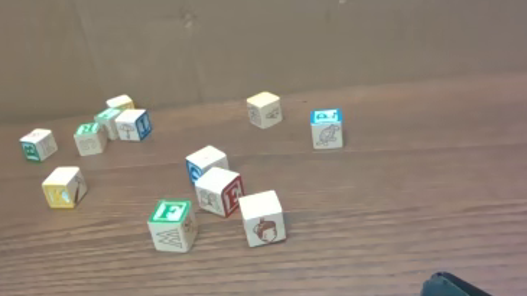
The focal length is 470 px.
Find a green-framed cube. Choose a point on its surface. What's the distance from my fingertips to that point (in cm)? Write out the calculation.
Where the fingertips would meet: at (195, 295), depth ~ 9.5 cm
Green-framed cube: at (169, 225), depth ~ 37.8 cm
Forward = object depth - fingertip depth = 37.8 - 9.5 = 28.3 cm
Right of the fingertips ~ -2.1 cm
Down from the fingertips ~ 4.8 cm
Total distance = sqrt(forward**2 + right**2 + down**2) = sqrt(28.3**2 + (-2.1)**2 + 4.8**2) = 28.8 cm
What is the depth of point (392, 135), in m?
0.48
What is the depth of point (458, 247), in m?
0.33
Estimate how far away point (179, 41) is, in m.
0.63
